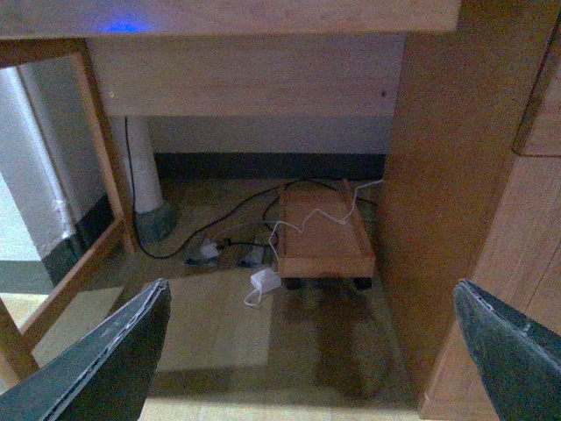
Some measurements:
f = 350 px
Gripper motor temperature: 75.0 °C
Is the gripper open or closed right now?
The gripper is open, with its two fingers spread wide apart.
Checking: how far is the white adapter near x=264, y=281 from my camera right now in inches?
37.9
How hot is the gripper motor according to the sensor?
The gripper motor is at 75.0 °C.
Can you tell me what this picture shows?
It shows the space beneath a wooden desk, with cables, small adapters and a low wooden platform on wheels on the floor, and two dark gripper fingers in the foreground.
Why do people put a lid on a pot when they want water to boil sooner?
The lid keeps heat and steam from escaping, so the water warms up faster.
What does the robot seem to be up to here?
It seems to be reaching in under a desk, toward the cables and adapters on the floor.
